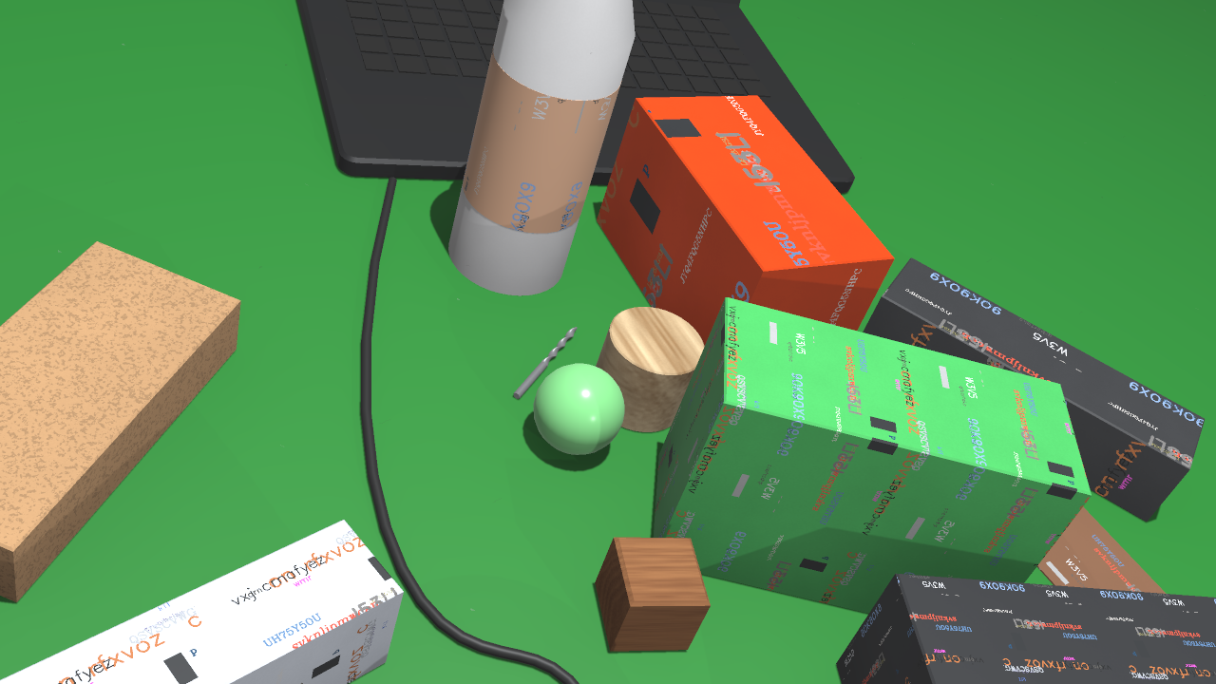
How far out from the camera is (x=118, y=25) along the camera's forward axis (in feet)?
2.354

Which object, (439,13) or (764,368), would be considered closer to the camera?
(764,368)

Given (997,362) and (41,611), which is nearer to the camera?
(41,611)

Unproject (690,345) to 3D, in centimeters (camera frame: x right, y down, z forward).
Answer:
(3.7, 0.2, 58.0)

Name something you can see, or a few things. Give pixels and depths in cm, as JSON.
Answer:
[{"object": "box", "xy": [1100, 400], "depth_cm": 62.7}]

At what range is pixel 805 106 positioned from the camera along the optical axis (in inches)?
32.71

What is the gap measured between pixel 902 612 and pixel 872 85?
20.72 inches

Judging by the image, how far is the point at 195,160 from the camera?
25.48 inches

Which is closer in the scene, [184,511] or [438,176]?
[184,511]

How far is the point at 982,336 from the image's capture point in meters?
0.641

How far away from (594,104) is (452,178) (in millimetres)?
145

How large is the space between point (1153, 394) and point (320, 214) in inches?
16.86

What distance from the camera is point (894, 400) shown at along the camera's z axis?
0.494m

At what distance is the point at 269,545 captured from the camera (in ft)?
1.600

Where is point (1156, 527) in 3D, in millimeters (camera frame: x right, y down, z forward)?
(271, 92, 631)

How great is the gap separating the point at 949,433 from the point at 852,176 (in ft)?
1.065

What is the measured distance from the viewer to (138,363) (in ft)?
1.633

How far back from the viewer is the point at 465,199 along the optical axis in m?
0.616
